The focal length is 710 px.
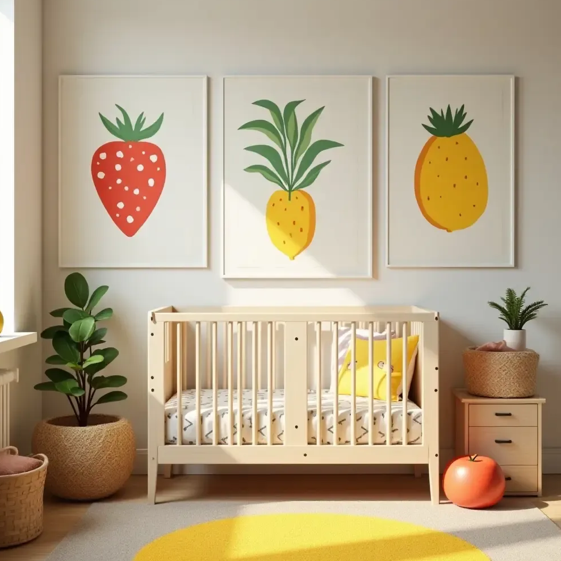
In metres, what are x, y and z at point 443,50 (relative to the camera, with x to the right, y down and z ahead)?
(0.79, -1.12, 3.43)

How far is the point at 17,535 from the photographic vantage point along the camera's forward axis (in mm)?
2441

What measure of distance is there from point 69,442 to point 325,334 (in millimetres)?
1291

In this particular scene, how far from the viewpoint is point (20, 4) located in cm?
316

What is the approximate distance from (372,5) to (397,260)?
125 cm

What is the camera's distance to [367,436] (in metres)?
2.88

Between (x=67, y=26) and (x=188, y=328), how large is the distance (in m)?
1.58

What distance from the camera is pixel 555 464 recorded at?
342cm

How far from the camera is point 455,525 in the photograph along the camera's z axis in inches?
103

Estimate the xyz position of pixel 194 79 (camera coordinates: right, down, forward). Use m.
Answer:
(-0.42, -0.97, 3.41)

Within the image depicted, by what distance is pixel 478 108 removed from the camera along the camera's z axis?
3.42 m

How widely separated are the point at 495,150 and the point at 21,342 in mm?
2352

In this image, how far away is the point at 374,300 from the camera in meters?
3.44

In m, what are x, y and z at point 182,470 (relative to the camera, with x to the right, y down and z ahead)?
(-0.47, 0.92, 3.41)

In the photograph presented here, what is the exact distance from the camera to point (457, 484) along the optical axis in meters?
2.80

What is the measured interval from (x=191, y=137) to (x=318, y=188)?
666 millimetres

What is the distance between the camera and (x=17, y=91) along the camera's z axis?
3.14 m

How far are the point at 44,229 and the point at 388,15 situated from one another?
1.98 m
